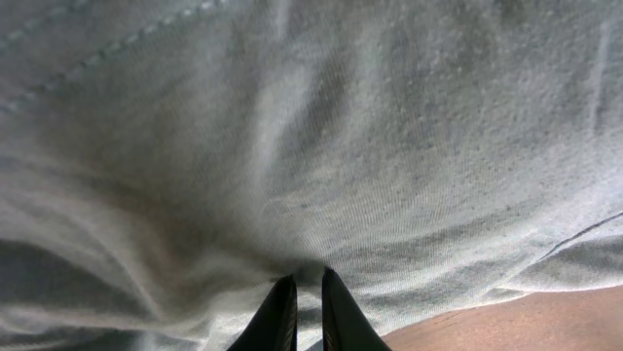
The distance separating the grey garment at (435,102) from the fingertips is 6.4 cm.
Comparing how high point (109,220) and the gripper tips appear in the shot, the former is higher.
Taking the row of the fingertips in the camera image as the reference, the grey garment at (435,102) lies above it.
